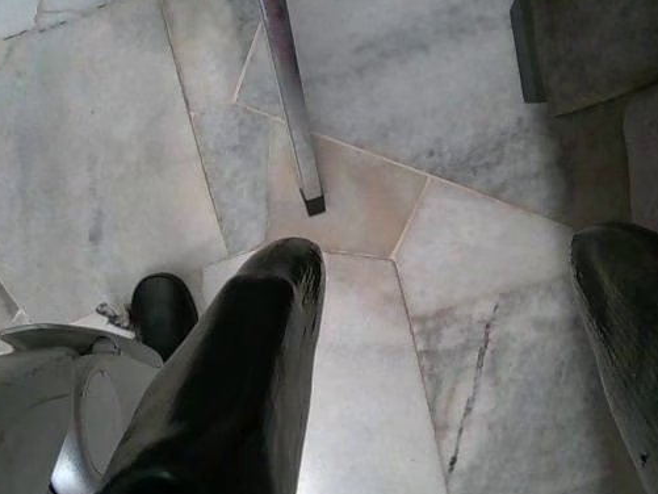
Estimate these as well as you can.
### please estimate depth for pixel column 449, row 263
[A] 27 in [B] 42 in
A

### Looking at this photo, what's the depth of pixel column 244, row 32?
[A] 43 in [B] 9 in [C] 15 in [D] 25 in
D

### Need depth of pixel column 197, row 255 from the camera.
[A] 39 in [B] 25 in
B

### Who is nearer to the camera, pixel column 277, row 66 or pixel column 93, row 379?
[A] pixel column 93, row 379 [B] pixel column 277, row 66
A

